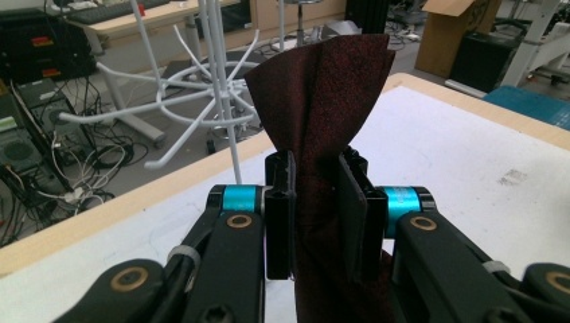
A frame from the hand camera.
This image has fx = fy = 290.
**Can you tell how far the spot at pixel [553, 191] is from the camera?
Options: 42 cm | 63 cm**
42 cm

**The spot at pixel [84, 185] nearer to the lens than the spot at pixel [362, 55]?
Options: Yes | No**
No

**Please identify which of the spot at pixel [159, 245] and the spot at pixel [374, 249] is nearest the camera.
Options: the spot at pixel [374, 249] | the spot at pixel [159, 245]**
the spot at pixel [374, 249]

